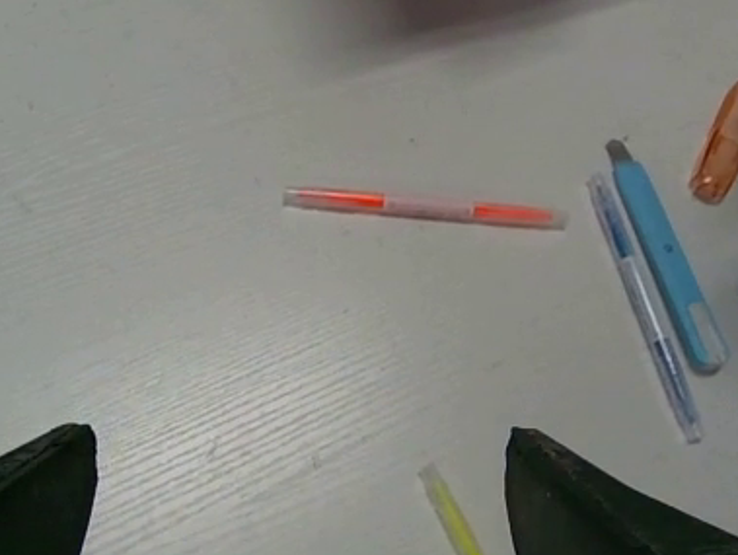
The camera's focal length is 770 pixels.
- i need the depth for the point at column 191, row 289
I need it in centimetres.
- Roughly 37.6 centimetres.
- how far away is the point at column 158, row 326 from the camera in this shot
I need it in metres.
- I'd estimate 0.365 metres.
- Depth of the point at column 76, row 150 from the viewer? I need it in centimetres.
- Roughly 39.8 centimetres.
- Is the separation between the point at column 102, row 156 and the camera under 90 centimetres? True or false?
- true
